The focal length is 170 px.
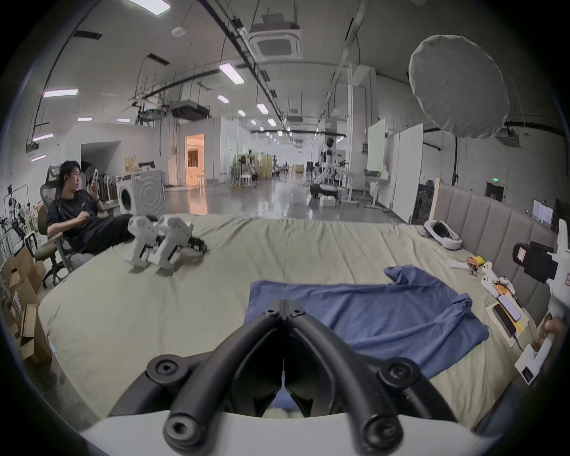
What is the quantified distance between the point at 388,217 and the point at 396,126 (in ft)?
15.613

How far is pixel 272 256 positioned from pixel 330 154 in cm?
379.0

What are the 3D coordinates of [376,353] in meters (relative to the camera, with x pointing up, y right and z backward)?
(-0.245, 0.180, -0.240)

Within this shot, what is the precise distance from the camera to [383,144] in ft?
10.122

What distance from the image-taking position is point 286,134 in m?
6.377

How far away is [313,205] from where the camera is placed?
3612 mm

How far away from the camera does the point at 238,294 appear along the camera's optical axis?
1.315 feet

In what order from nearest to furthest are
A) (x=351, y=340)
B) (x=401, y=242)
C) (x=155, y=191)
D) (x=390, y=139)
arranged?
(x=351, y=340), (x=401, y=242), (x=155, y=191), (x=390, y=139)

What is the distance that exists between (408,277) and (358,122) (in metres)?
6.134

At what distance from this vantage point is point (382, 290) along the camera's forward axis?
40.8 centimetres

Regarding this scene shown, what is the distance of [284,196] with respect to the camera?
4418 mm

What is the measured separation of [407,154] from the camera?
2.378 metres

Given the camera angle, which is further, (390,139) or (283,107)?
(283,107)

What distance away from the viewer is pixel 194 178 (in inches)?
247.63

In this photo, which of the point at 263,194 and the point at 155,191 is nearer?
the point at 155,191

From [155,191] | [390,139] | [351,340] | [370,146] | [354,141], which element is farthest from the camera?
[354,141]

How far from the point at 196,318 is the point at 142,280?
267mm

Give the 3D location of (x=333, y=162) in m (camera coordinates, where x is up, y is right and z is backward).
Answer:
(1.631, 1.198, -3.852)

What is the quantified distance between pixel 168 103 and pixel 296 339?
807.7 centimetres

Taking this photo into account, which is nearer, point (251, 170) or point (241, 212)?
point (241, 212)

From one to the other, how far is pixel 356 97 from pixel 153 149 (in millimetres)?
7917

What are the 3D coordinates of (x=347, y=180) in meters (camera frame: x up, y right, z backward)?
(1.366, 1.768, -4.442)

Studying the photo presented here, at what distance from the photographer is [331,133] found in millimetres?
5984
